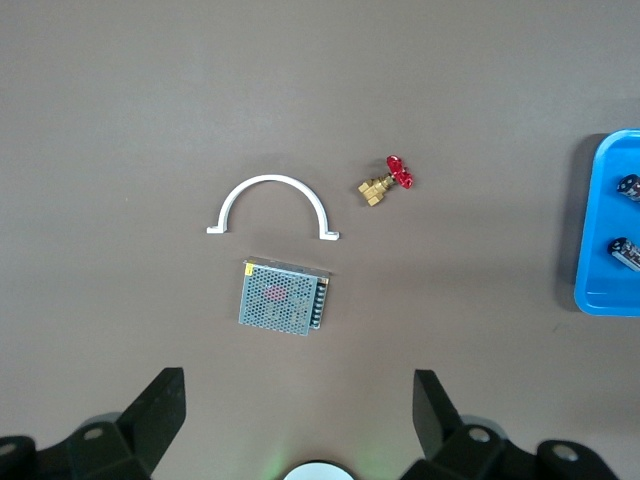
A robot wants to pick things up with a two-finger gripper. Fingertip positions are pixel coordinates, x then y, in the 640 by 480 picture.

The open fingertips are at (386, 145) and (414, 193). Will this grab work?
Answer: Yes

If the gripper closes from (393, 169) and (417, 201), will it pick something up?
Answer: No

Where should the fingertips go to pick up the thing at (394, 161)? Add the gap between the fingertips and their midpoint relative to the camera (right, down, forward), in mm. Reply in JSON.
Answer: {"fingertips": [[385, 178], [410, 163]], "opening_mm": 41, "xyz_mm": [107, -105, 556]}

